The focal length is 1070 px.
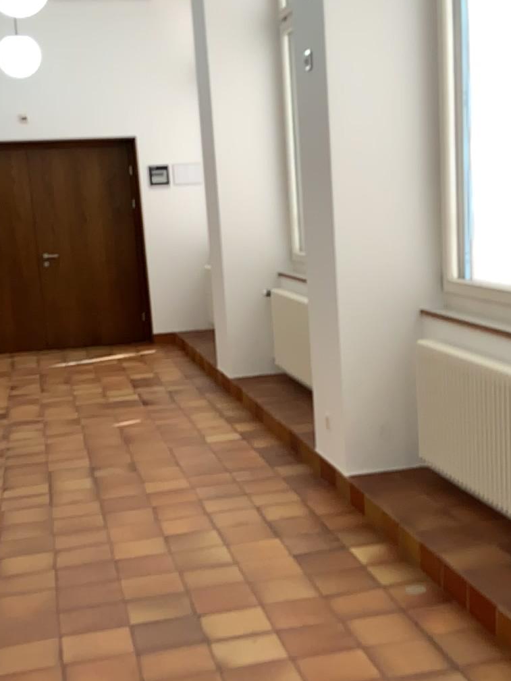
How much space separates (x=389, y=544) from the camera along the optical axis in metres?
4.55

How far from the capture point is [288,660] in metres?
3.49

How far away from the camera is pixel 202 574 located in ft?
14.3

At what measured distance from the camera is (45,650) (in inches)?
146

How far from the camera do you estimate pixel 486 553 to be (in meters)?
4.18
